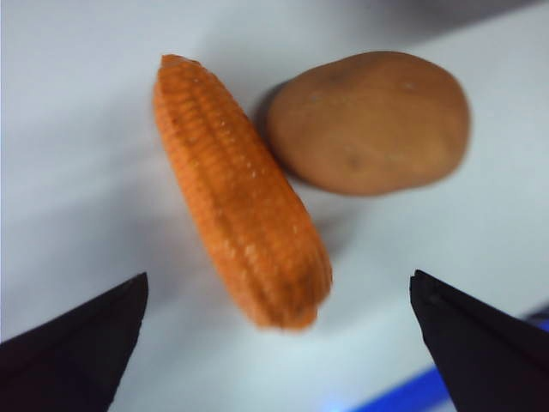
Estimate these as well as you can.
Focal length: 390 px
Q1. Tell me the distance from the viewpoint to the potato at column 368, row 120.
A) 0.155 m B) 0.076 m
A1. A)

Q2. For this photo, is the point at column 466, row 49 or the corn at column 239, row 189 closer to the camera?
A) the corn at column 239, row 189 B) the point at column 466, row 49
A2. A)

Q3. How far is the point at column 75, row 299 from where the picture was taken?
A) 0.195 m B) 0.762 m C) 0.307 m D) 0.484 m
A3. A)

Q4. Identify whichever of the point at column 292, row 267 and the point at column 520, row 37 lies farther from the camera.
A) the point at column 292, row 267 B) the point at column 520, row 37
A4. B)

Q5. Which is the far one, the point at column 218, row 167 or the point at column 463, row 384?
A) the point at column 218, row 167 B) the point at column 463, row 384
A5. A)

